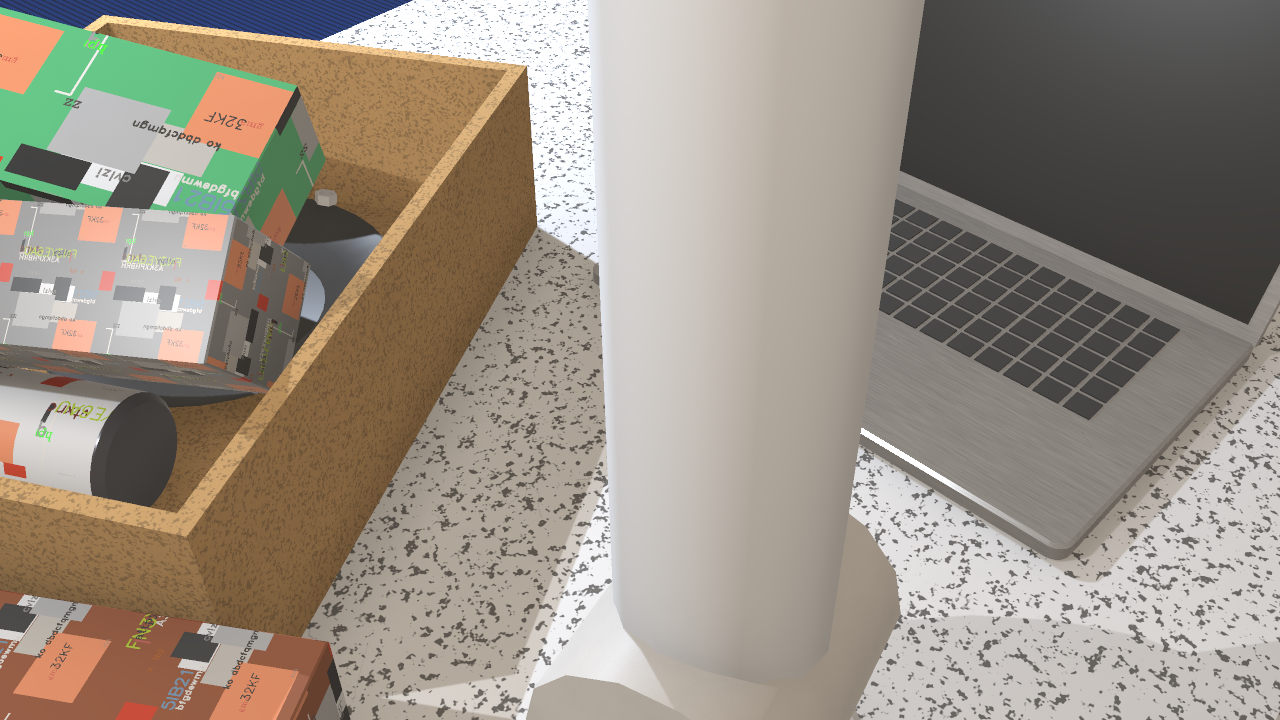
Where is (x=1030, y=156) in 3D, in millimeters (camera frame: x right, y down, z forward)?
(255, -133, 762)

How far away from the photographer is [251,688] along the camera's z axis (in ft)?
1.441

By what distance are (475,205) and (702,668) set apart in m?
0.386

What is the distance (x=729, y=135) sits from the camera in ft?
0.796

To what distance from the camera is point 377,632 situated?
1.794ft

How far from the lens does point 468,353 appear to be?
703mm

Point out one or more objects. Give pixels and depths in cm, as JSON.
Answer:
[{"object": "nut", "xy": [325, 197], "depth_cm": 77.9}]

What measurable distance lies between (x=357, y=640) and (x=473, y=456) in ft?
0.419

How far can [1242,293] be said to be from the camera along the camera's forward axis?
69.2 centimetres

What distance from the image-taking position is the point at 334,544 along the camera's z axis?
56.4cm

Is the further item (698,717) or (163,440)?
(163,440)

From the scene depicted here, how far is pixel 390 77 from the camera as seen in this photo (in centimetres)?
74.9

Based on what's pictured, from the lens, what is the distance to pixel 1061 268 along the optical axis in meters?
0.751

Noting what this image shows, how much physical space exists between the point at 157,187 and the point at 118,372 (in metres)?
0.091

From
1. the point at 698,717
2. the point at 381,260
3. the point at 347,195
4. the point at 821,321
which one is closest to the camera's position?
the point at 821,321

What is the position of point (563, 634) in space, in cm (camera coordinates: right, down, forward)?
(-3.6, 12.9, 54.6)

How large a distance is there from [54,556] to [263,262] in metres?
0.152
